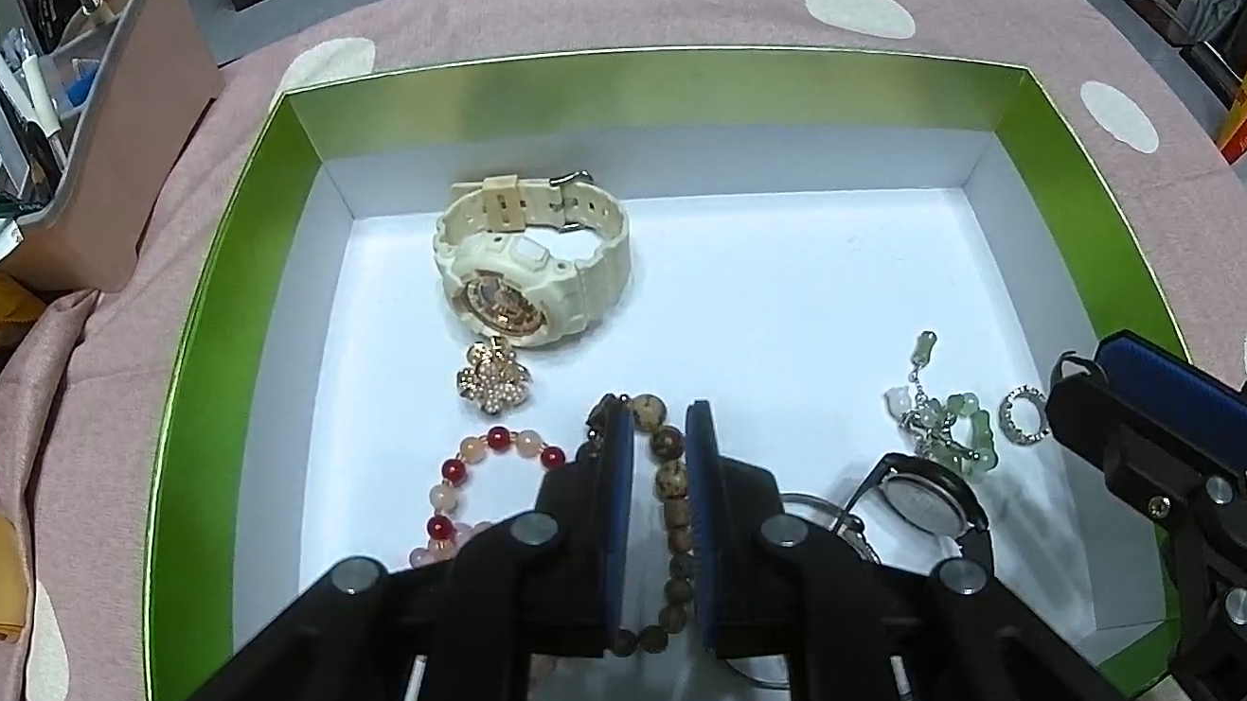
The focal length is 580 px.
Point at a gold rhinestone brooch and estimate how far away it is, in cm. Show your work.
Location: (494, 384)
Edges: (468, 348), (513, 409)
Span in pixels = sqrt((513 - 468)^2 + (409 - 348)^2) = 76 px
Real span: about 2.4 cm
Depth = focal length * real span / span in pixels = 580 * 2.4 / 76 = 18.3 cm
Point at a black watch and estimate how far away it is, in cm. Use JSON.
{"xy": [925, 503], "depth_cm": 14.4}
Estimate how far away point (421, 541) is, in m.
0.156
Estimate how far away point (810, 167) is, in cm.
22.1
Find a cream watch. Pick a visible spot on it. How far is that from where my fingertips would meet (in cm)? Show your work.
Where the fingertips would meet: at (655, 421), depth: about 13.1 cm
Cream watch: at (527, 256), depth: about 16.6 cm
Forward = object depth - fingertip depth = 16.6 - 13.1 = 3.5 cm
Right of the fingertips: about -3.7 cm
Down from the fingertips: about -3.8 cm
Straight-line distance = sqrt(forward^2 + right^2 + down^2) = sqrt(3.5^2 + (-3.7)^2 + (-3.8)^2) = 6.4 cm
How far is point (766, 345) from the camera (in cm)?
19.8
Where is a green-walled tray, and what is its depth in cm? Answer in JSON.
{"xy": [211, 276], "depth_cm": 12.6}
